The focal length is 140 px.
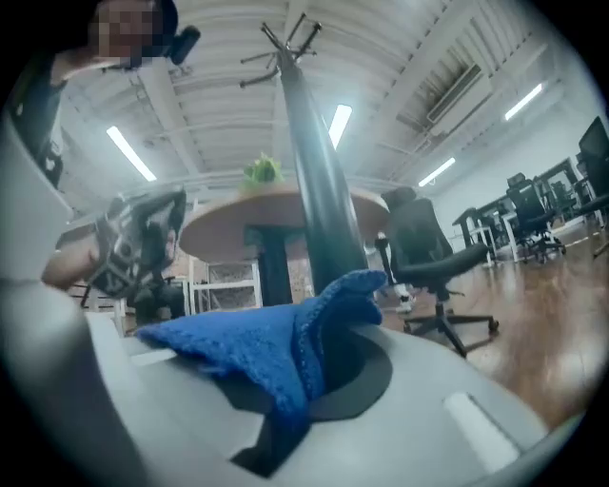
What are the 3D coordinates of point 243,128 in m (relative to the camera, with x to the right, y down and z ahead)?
(-1.101, -1.887, 1.968)

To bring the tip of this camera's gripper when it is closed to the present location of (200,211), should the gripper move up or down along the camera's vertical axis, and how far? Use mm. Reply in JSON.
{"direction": "up", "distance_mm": 120}

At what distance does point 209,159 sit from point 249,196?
321.8cm

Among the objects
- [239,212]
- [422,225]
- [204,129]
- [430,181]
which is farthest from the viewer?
[430,181]

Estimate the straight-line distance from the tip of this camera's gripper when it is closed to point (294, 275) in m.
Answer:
2.646

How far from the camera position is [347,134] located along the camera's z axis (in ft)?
7.815

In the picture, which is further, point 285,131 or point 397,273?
point 285,131

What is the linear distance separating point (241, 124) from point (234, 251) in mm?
2456

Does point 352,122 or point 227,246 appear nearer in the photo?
point 227,246

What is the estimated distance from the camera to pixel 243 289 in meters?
2.373

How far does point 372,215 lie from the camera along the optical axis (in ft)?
1.527

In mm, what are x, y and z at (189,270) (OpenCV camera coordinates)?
(-1725, 455, 1734)

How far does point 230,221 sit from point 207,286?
198.1 centimetres

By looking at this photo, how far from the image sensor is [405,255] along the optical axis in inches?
38.30

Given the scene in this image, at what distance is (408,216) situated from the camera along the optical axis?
3.487ft

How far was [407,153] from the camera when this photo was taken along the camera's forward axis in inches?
109.09

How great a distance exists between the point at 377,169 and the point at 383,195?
2.807 m

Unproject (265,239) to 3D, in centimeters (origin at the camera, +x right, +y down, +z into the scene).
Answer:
(-15.0, -0.1, 49.2)

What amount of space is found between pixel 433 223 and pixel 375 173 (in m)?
3.264

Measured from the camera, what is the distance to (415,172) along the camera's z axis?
3349 mm

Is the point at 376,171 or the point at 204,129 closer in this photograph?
the point at 204,129

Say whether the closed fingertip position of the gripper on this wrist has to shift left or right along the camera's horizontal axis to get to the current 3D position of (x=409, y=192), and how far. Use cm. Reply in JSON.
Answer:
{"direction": "right", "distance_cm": 96.6}

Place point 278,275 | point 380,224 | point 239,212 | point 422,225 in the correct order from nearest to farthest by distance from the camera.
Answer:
1. point 239,212
2. point 278,275
3. point 380,224
4. point 422,225

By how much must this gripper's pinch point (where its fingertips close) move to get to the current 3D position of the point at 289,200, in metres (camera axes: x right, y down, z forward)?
(-0.033, -0.139, 0.201)

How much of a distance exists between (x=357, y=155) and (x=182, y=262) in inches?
169.68

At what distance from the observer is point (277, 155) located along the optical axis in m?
2.414

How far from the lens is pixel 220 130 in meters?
1.875
